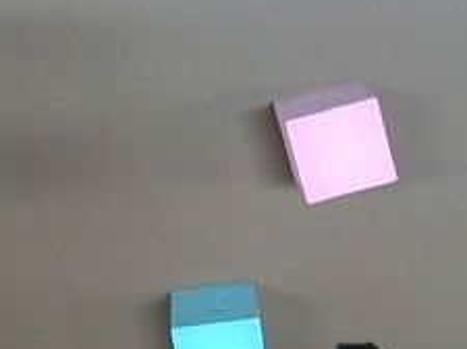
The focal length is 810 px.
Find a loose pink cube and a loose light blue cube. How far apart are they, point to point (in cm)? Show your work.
Loose pink cube: pixel (339, 142), depth: about 52.6 cm
Loose light blue cube: pixel (221, 345), depth: about 55.6 cm
Gap across the image: about 16.2 cm
Depth gap = 55.6 - 52.6 = 3.0 cm
Distance = sqrt(gap across the image^2 + depth gap^2) = sqrt(16.2^2 + 3.0^2) = 16.5 cm
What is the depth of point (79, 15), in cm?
57.1
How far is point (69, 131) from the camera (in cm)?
58.5
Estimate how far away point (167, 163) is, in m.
0.588
